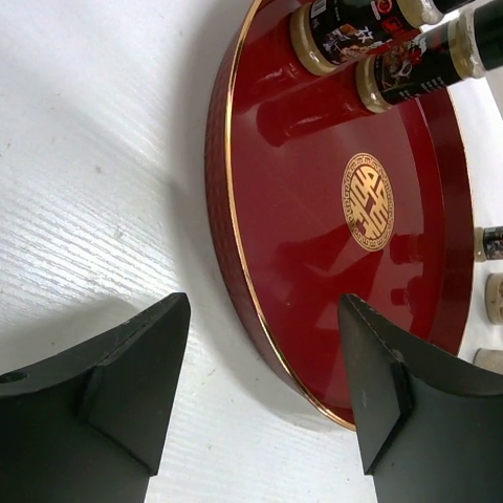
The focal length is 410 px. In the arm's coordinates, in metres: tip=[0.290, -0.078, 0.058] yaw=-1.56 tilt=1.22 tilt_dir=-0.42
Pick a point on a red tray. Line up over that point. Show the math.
Red tray: pixel (386, 173)
Going straight down, the gripper lands at: (188, 305)
Gap right in the picture ≈ 0.172 m
Gap up in the picture ≈ 0.103 m
Picture right, in the arm's axes = (cos(yaw), sin(yaw)) = (cos(-1.56), sin(-1.56)) = (0.011, -1.000)
Picture up, in the arm's axes = (-sin(yaw), cos(yaw)) = (1.000, 0.011)
Move = gap right × picture right + gap up × picture up = 0.172 × (0.011, -1.000) + 0.103 × (1.000, 0.011) = (0.105, -0.171) m
Target = tip + move = (0.290, -0.078) + (0.105, -0.171) = (0.395, -0.249) m
Distance to move = √(0.105² + (-0.171)²) = 0.201 m
Lined up before moving (within 0.02 m)? 0.201 ≥ 0.02, so no
